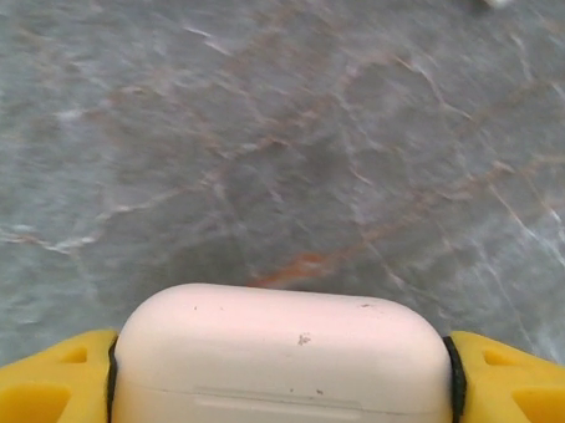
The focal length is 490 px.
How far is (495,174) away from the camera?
12.0cm

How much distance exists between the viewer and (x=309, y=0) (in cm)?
11.6

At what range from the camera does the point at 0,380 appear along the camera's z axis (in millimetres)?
73

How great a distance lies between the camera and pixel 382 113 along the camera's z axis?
0.118m

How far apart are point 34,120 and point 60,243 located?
0.031 m

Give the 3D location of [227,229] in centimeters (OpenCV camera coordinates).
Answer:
(-1.4, 0.4, 12.0)

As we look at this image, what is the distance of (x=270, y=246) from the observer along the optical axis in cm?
12.1

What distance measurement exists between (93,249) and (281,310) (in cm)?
6.4

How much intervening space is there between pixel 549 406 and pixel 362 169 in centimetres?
6.5

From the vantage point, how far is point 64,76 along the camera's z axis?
0.116 metres

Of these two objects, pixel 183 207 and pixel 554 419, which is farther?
pixel 183 207

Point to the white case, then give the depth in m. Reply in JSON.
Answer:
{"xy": [283, 387], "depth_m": 0.071}

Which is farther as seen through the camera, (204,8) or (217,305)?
(204,8)

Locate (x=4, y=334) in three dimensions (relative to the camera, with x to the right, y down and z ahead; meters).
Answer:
(-0.068, 0.030, 0.121)

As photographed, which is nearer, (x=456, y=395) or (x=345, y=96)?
(x=456, y=395)

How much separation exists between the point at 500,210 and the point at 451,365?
0.057 metres

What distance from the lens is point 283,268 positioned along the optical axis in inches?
4.78

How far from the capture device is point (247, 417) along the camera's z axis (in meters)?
0.072
